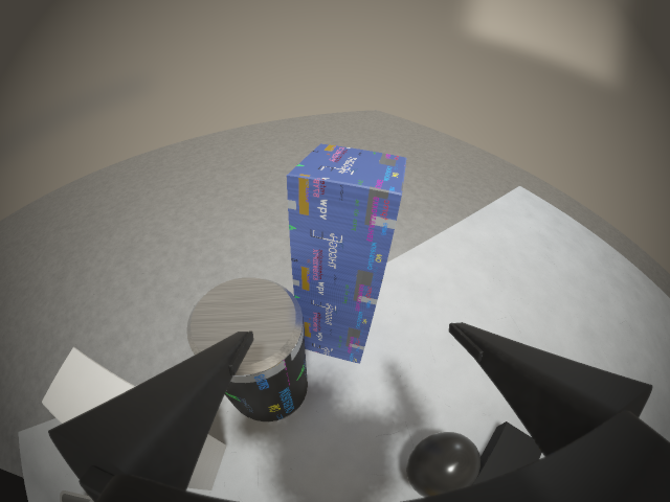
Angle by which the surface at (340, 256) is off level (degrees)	90
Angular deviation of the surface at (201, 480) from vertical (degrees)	0
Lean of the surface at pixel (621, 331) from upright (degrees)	90
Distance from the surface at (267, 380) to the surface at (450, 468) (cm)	13.3
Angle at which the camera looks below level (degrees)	40
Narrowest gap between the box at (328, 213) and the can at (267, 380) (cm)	1.3
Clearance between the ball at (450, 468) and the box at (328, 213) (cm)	9.4
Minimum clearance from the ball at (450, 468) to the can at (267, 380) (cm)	9.8
